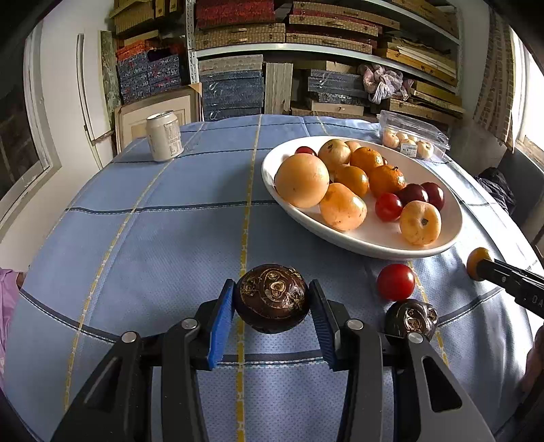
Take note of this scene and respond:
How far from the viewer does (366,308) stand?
144 millimetres

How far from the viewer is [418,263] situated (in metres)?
0.171

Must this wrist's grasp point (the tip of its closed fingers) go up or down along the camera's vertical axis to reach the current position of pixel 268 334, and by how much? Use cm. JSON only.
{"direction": "down", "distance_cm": 3.7}

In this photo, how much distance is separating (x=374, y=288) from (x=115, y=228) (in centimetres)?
29.1

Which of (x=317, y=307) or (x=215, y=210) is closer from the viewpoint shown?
(x=317, y=307)

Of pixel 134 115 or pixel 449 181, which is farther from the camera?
pixel 134 115

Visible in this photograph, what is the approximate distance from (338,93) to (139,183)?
1249 millimetres

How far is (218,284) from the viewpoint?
162mm

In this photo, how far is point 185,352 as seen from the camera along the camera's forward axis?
0.060 metres

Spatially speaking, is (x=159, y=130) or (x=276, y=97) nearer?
(x=159, y=130)

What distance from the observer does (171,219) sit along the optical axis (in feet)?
0.718

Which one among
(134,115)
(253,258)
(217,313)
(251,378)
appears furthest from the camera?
(134,115)

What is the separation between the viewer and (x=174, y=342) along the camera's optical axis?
0.064 meters

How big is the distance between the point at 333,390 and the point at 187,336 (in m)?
0.100

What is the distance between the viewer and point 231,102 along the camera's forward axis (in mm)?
1108

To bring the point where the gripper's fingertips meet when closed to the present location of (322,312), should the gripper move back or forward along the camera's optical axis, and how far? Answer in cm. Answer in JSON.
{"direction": "back", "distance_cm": 4.1}

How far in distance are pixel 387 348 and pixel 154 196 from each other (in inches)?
11.80

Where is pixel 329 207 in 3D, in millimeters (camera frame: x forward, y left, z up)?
(170, -47, 20)

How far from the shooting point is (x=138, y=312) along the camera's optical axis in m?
0.137

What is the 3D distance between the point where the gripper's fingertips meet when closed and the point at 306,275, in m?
0.046

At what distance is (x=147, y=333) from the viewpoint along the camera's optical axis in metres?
0.126

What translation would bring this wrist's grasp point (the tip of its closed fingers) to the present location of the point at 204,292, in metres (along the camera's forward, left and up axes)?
(0.025, 0.055, -0.014)

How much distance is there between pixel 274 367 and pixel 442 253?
0.206m

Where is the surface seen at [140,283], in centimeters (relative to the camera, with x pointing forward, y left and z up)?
(15.8, 12.1, -4.7)

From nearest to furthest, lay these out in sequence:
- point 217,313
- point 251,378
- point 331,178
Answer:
point 217,313, point 251,378, point 331,178

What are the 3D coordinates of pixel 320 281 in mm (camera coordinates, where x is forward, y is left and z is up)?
(164, -38, -40)

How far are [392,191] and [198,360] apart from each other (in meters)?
0.237
